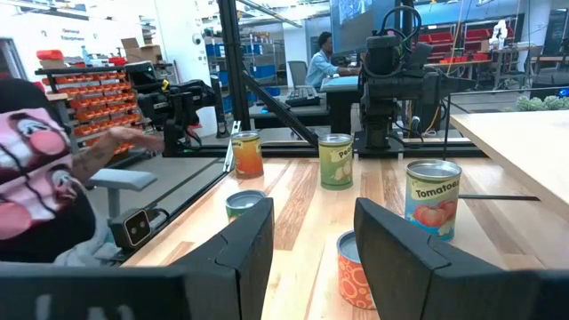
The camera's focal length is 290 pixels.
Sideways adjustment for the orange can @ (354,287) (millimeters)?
Right: 57 millimeters.

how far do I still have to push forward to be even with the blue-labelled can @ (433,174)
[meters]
0.246 meters.

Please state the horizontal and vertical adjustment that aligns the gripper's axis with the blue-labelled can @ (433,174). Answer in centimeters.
Right: 17.5 centimeters / down: 8.8 centimeters.

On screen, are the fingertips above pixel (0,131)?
No.

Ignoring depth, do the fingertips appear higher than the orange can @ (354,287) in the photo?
Yes.

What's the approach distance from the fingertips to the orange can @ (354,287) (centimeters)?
13.8 centimeters.

